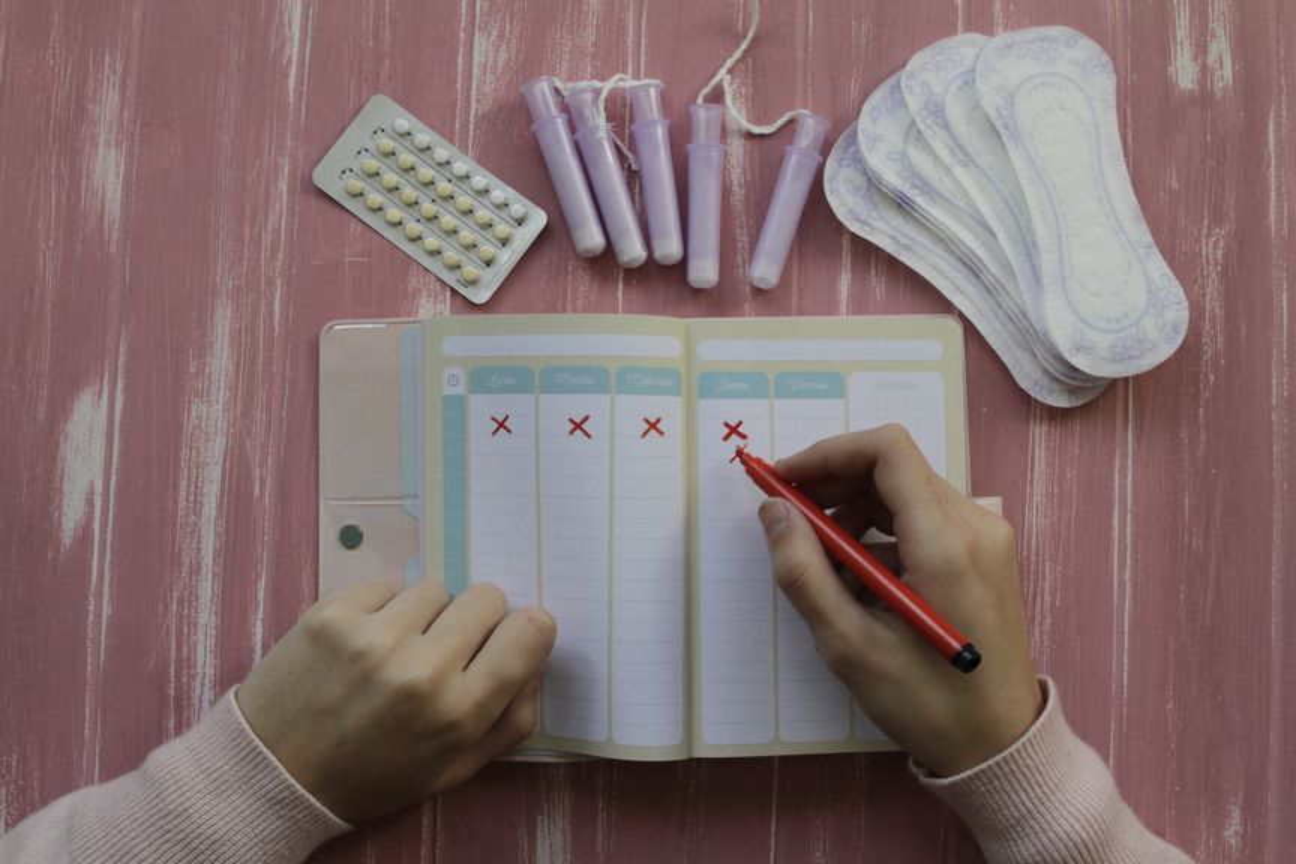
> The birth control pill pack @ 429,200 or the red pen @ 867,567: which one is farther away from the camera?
The birth control pill pack
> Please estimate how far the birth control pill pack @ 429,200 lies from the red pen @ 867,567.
0.260 metres
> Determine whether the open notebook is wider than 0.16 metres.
Yes
